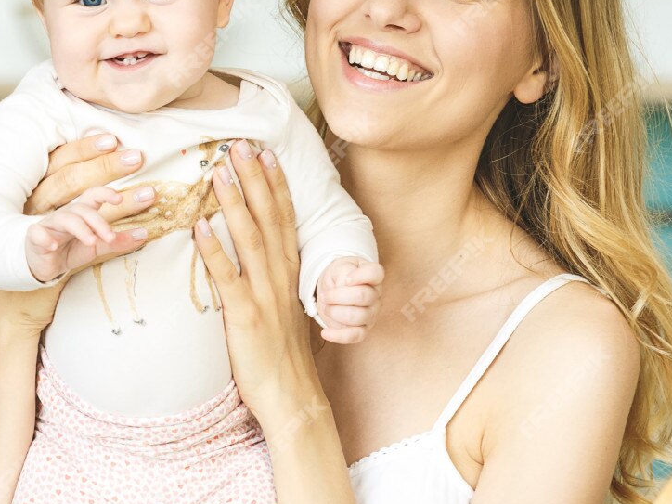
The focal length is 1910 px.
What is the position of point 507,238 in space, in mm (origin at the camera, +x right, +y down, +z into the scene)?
(131, -10, 1493)

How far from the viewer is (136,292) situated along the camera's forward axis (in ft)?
4.19

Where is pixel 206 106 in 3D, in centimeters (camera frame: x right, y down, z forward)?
(-9, -10, 132)

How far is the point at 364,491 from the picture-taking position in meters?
1.38

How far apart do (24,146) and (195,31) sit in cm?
14

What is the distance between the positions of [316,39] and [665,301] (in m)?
0.33

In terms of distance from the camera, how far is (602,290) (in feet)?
4.66

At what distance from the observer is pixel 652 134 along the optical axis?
253cm

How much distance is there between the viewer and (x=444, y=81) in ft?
4.48

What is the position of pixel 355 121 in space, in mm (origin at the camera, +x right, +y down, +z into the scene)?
(13, -91, 1342)

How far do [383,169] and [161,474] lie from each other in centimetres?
31

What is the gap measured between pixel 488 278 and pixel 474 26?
0.20 meters

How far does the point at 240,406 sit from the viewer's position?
1.31m

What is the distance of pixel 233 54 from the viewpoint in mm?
2738

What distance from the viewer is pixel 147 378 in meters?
1.27

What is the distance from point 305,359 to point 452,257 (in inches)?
8.6

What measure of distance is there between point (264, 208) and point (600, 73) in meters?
0.32

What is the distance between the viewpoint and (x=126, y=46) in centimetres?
125
